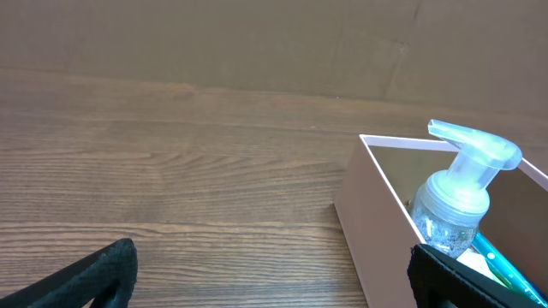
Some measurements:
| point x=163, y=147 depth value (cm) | 39.9 |
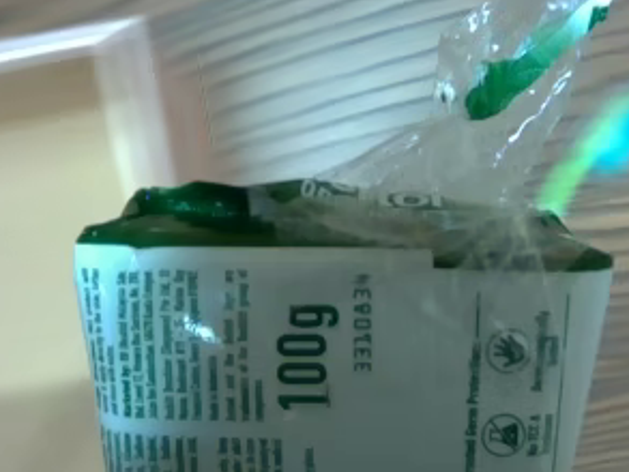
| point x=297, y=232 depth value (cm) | 7.1 |
